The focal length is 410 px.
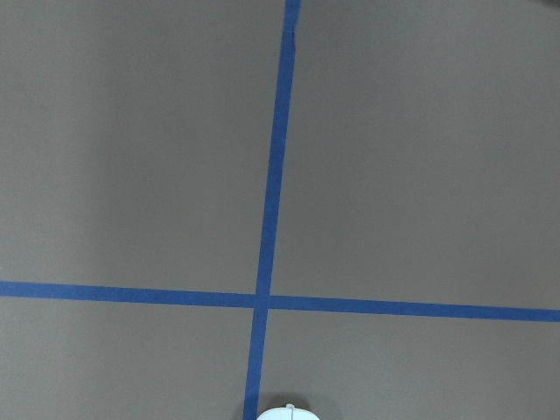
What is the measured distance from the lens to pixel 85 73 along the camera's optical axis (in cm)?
24.7

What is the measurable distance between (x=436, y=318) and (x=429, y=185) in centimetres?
10.1

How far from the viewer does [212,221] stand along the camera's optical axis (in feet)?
0.888

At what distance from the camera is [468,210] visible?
296 millimetres

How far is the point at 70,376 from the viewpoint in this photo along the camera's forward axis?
0.889ft

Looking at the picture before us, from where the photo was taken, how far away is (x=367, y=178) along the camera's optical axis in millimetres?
282

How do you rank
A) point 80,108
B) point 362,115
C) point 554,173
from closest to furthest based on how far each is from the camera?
point 80,108 → point 362,115 → point 554,173

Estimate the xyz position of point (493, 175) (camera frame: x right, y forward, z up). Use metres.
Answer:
(0.155, 0.295, 0.026)

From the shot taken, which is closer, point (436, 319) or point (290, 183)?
point (290, 183)

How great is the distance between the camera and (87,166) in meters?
0.255

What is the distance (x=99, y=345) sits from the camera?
271 millimetres

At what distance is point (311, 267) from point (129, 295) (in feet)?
0.404

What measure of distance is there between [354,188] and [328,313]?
9.1 cm

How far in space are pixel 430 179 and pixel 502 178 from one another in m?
0.056

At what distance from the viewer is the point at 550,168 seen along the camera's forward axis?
301mm

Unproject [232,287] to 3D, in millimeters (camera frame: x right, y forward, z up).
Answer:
(-33, 278, -52)

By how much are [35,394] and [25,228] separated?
0.367ft

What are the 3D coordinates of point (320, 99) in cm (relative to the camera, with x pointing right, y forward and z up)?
(2.7, 27.0, 7.5)

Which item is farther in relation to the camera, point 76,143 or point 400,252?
point 400,252

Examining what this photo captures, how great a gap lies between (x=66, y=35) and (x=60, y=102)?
4.0 centimetres

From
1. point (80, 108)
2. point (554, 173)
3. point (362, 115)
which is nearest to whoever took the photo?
point (80, 108)

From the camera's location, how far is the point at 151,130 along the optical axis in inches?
10.14
